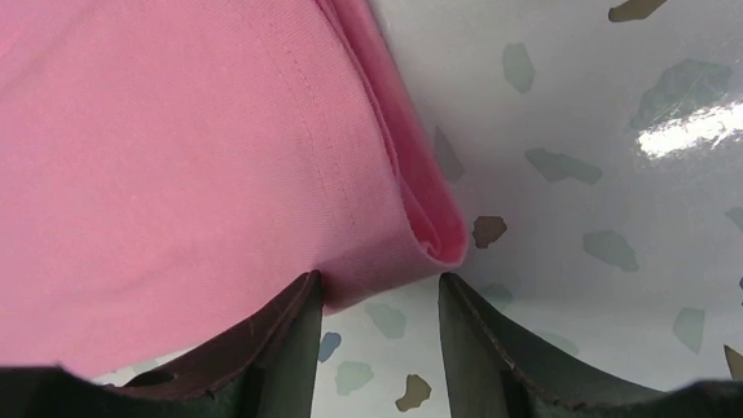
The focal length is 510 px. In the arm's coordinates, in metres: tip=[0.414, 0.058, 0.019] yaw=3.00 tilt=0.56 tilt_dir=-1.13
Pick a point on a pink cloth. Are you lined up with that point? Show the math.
Pink cloth: pixel (189, 132)
Where the gripper would land: (378, 285)
Error right in the picture ~ -0.059 m
Error up in the picture ~ 0.041 m
Picture right, in the arm's axes = (cos(yaw), sin(yaw)) = (cos(3.00), sin(3.00)) = (-0.990, 0.141)
Picture up, in the arm's axes = (-sin(yaw), cos(yaw)) = (-0.141, -0.990)
Move = error right * picture right + error up * picture up = -0.059 * (-0.990, 0.141) + 0.041 * (-0.141, -0.990) = (0.053, -0.049) m
Target = tip + move = (0.414, 0.058) + (0.053, -0.049) = (0.467, 0.009) m
Distance to move = sqrt(0.053**2 + (-0.049)**2) = 0.072 m
Lined up (within 0.02 m)? 0.072 >= 0.02, so no
